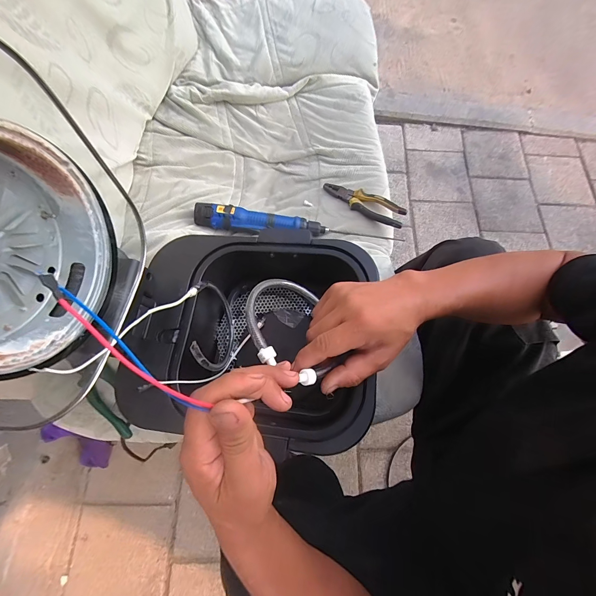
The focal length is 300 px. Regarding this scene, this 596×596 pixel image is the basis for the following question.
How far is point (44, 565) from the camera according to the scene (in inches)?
28.55

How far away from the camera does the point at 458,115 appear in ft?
4.032

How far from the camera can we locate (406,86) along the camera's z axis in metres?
1.296

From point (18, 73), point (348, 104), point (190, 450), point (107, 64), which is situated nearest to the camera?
point (190, 450)

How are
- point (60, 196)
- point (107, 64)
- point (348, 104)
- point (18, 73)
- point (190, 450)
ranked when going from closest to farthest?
point (190, 450) < point (60, 196) < point (18, 73) < point (107, 64) < point (348, 104)

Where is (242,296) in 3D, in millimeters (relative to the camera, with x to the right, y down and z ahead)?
(-96, -2, 513)

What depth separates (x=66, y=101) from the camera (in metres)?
0.498

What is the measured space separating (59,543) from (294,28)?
144.1cm

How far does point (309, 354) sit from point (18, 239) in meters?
0.282

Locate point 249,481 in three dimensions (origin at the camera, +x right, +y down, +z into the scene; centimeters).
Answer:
(-3.5, 13.3, 21.5)

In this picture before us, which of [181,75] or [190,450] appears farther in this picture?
[181,75]

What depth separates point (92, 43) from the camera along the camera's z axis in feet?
1.800

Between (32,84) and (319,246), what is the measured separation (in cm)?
48.0

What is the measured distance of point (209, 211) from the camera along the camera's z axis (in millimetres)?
612

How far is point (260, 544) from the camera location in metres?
0.245

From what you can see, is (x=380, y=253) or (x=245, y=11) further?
(x=245, y=11)

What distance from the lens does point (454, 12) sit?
137.1 cm

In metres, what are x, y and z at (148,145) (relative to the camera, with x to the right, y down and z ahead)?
(-0.348, -0.356, 0.689)

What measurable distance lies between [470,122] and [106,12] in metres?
1.270

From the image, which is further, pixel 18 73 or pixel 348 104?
pixel 348 104

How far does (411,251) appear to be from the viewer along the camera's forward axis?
106.1 cm

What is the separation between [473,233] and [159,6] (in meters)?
1.132

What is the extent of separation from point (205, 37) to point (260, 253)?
0.740 metres
